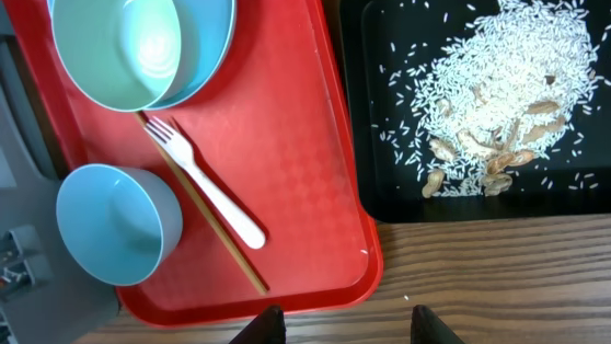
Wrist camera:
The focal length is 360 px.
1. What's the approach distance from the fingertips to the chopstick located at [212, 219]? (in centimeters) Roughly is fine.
24
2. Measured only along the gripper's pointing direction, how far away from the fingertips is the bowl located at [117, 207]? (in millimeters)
258
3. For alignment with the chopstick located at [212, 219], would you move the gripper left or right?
left
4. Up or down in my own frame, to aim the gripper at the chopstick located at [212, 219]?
down
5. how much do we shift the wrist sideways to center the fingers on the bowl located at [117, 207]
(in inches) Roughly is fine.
10 left
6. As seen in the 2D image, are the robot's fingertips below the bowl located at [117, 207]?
yes
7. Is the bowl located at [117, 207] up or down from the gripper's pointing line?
down
